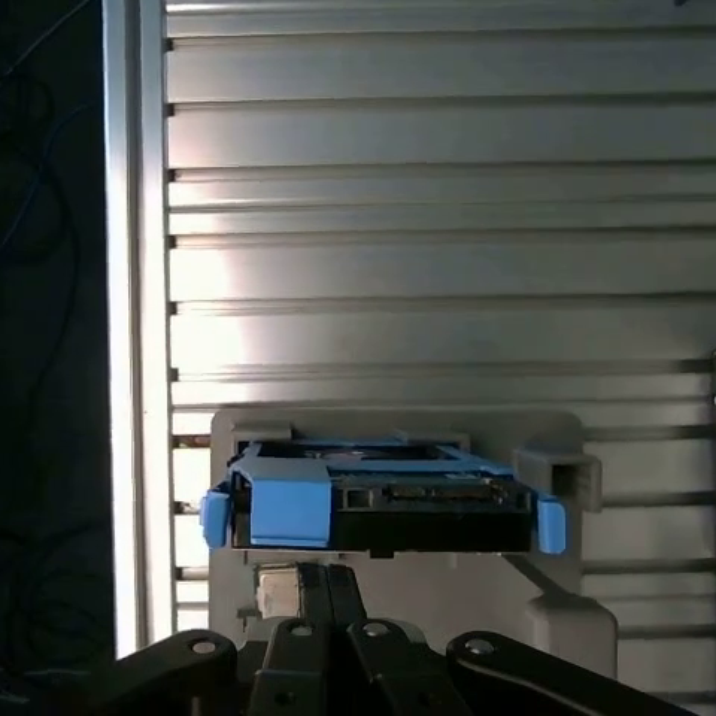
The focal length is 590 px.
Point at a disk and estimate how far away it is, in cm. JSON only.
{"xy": [406, 515], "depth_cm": 19.6}
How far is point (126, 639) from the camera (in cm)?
35.0
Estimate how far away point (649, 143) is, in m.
0.349
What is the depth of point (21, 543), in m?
1.172
